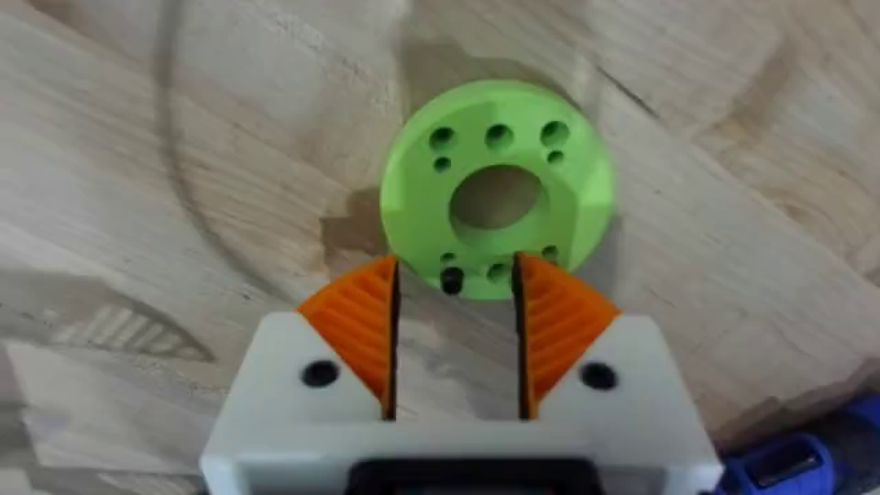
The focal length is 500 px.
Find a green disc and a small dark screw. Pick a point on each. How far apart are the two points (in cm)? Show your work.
Green disc: at (497, 123), depth ≈ 16.9 cm
Small dark screw: at (450, 275), depth ≈ 19.7 cm
Offset in the image plane ≈ 5.6 cm
Depth offset = 19.7 − 16.9 = 2.8 cm
Total distance = √(offset in the image plane² + depth offset²) = √(5.6² + 2.8²) = 6.3 cm
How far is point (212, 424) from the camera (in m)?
0.271
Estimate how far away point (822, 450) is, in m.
0.258
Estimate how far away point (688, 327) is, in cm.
24.6
